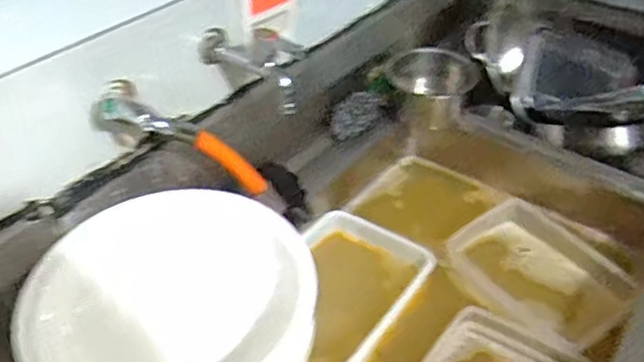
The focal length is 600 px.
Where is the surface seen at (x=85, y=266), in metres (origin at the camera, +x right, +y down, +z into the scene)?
(-0.228, 0.083, 0.583)

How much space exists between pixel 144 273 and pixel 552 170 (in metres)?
0.79

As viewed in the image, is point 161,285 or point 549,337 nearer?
point 161,285

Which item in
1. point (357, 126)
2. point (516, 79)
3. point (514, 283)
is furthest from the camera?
point (516, 79)

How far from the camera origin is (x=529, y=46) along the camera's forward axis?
1.13 metres

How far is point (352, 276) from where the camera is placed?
2.953 feet

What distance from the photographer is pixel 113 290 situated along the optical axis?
0.58 m

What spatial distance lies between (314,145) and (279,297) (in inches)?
17.14

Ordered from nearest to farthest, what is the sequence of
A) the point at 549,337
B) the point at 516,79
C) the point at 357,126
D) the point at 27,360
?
the point at 27,360, the point at 549,337, the point at 357,126, the point at 516,79

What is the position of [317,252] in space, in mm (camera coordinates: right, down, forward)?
(-7, 109, 916)

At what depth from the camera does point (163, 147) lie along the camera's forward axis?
0.74 metres

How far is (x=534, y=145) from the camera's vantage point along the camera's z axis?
1.11 m

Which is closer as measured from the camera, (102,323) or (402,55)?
(102,323)

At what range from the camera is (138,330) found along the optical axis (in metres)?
0.55

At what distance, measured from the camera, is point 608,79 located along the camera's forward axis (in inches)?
58.40

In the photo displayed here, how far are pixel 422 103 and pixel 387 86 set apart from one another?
0.223 ft

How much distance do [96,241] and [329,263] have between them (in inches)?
15.65

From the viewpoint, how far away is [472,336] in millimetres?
776

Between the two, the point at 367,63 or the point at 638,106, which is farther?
the point at 638,106

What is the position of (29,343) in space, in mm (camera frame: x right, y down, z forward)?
(-239, 133, 494)

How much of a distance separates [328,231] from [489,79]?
53.5cm

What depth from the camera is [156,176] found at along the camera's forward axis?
0.72m

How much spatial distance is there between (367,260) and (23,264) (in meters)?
0.47
